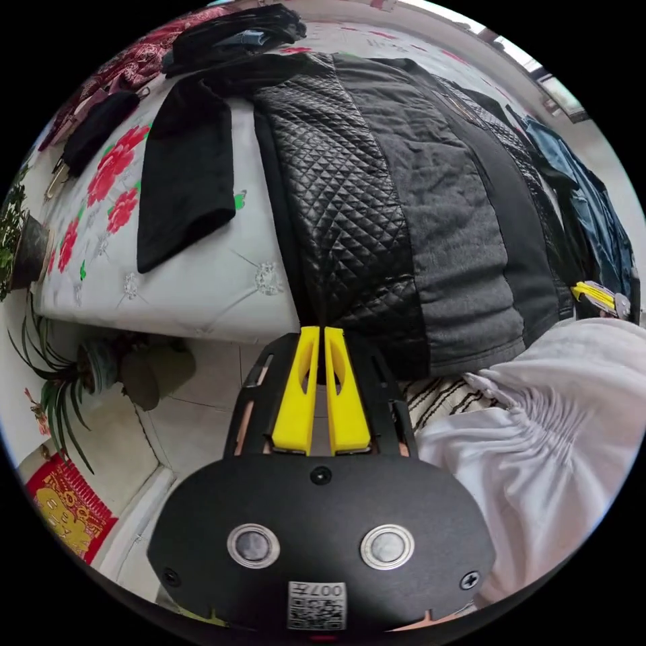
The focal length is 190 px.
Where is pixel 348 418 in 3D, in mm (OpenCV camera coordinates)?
(9, 35, 69)

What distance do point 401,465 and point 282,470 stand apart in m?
0.036

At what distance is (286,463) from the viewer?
0.158 feet

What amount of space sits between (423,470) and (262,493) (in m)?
0.049

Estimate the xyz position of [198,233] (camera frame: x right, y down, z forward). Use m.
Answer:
(-0.130, -0.098, 0.155)

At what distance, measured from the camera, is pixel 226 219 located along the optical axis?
15.5 centimetres

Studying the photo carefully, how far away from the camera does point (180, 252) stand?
16.2cm

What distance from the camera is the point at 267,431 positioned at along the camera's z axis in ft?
0.205

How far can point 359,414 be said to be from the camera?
0.071 metres

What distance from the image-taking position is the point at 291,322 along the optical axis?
185 mm

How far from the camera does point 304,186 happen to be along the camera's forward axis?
14.9 centimetres

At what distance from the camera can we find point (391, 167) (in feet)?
0.516

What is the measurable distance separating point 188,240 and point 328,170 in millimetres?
161

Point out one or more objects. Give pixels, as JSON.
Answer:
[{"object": "black shirt", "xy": [376, 202]}, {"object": "tiled floor", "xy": [195, 417]}, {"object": "red mat", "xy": [60, 505]}, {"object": "flowered bed sheet", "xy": [202, 290]}]

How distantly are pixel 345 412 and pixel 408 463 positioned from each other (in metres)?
0.031
